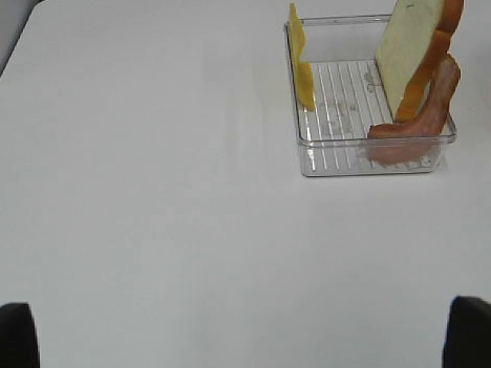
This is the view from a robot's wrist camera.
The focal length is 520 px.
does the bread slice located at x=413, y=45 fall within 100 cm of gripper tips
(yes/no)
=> yes
